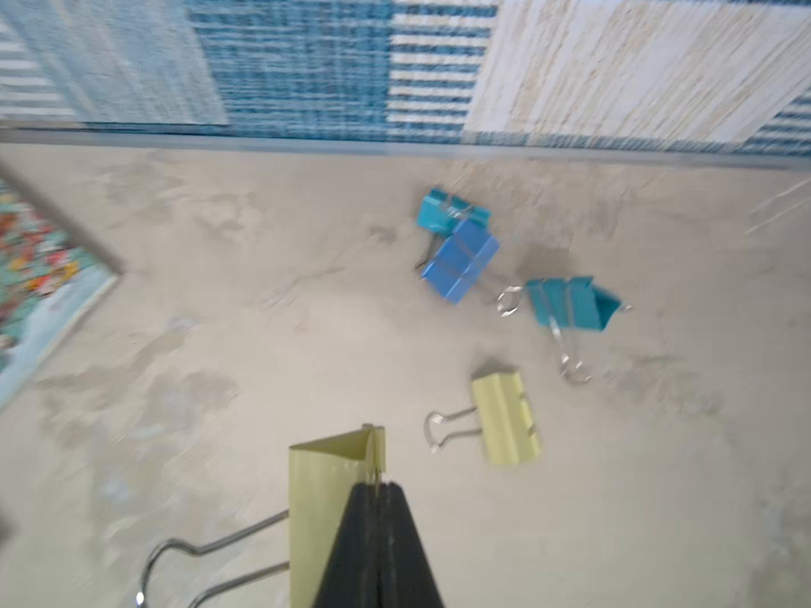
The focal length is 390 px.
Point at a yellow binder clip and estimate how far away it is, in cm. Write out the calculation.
Position in the image: (510, 435)
Edge pixels: (427, 442), (530, 411)
Apparent size = sqrt((530 - 427)**2 + (442 - 411)**2) = 108 px
Real size ~ 7.3 cm
Distance from the camera = focal length * real size / apparent size = 390 * 7.3 / 108 = 26.4 cm
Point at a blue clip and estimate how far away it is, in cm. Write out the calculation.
Position in the image: (460, 260)
Edge pixels: (441, 245), (480, 273)
Apparent size = sqrt((480 - 441)**2 + (273 - 245)**2) = 48 px
Real size ~ 3.4 cm
Distance from the camera = focal length * real size / apparent size = 390 * 3.4 / 48 = 27.6 cm
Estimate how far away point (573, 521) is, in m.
0.247
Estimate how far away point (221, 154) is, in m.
0.330
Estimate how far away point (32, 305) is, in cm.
27.2
